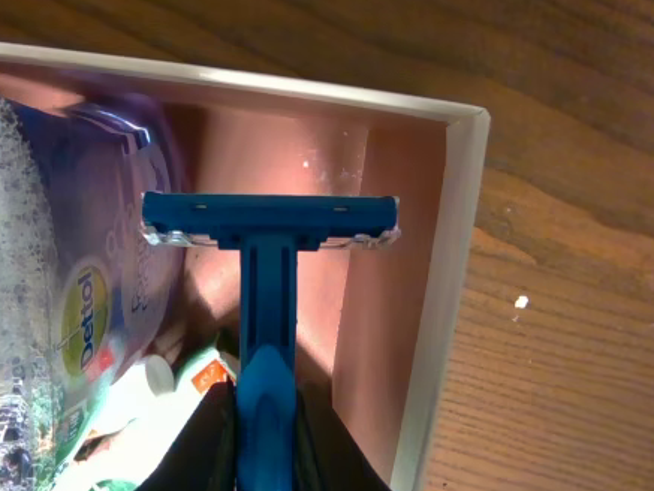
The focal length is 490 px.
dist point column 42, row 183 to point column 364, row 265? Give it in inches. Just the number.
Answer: 4.3
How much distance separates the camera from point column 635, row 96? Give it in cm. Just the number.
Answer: 17.0
